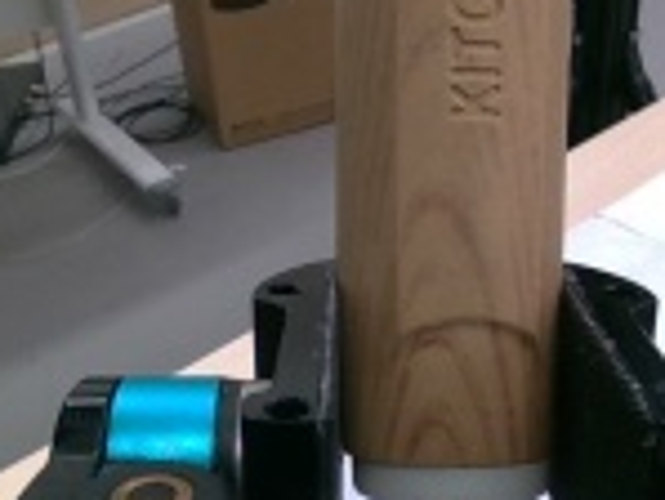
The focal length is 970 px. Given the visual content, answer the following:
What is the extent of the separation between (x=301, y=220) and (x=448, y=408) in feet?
5.867

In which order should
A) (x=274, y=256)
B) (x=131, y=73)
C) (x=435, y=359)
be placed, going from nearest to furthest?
(x=435, y=359) < (x=274, y=256) < (x=131, y=73)

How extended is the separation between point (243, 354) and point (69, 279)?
1234mm

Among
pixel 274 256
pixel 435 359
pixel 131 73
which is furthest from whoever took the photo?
pixel 131 73

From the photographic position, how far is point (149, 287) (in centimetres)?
172.5

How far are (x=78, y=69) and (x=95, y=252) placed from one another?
460mm

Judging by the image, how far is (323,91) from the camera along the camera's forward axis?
2135mm

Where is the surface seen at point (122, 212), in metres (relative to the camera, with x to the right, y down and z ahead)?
(-0.414, -0.073, 1.932)

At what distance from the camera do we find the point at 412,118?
0.277 feet

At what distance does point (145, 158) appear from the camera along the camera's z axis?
1.972 m

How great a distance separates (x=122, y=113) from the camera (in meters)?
2.279

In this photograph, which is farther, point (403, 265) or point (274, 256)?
point (274, 256)

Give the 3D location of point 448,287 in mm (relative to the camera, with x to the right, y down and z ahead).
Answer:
(10, 3, 83)

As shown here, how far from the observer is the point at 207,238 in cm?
183.4

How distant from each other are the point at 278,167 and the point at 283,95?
17.5 centimetres

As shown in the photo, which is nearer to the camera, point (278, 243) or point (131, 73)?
point (278, 243)

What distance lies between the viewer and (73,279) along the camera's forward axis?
1765 mm

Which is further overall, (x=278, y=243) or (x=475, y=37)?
(x=278, y=243)

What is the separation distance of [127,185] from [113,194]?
3.6cm

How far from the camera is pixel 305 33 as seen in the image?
6.691ft

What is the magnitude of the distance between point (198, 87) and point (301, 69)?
23.2 centimetres

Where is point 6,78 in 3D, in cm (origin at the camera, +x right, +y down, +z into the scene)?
(-78.2, -41.0, 236.5)

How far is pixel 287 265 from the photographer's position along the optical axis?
1.758m
